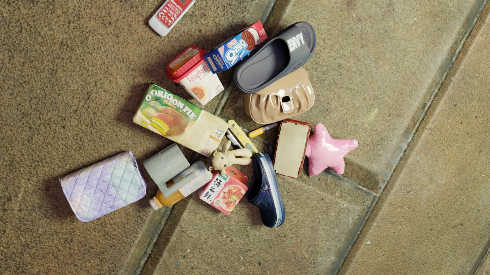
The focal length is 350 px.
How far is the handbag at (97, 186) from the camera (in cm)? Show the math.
Edges: (68, 202), (140, 171)
Physical size ≈ 21.0 cm
Size in pixels = √((140 − 68)² + (202 − 171)²) = 78 px
Distance from the camera = focal length × physical size / size in pixels = 350 × 21.0 / 78 = 94.2 cm
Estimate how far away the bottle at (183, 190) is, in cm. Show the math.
Edges: (151, 206), (207, 167)
Physical size ≈ 19.3 cm
Size in pixels = √((207 − 151)² + (206 − 167)²) = 68 px
Distance from the camera = focal length × physical size / size in pixels = 350 × 19.3 / 68 = 99.3 cm
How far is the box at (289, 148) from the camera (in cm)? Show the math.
Edges: (296, 120), (285, 176)
Physical size ≈ 17.0 cm
Size in pixels = √((296 − 285)² + (176 − 120)²) = 57 px
Distance from the camera = focal length × physical size / size in pixels = 350 × 17.0 / 57 = 104.4 cm
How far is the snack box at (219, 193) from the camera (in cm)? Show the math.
Edges: (237, 170), (211, 205)
Physical size ≈ 13.3 cm
Size in pixels = √((237 − 211)² + (205 − 170)²) = 44 px
Distance from the camera = focal length × physical size / size in pixels = 350 × 13.3 / 44 = 105.8 cm
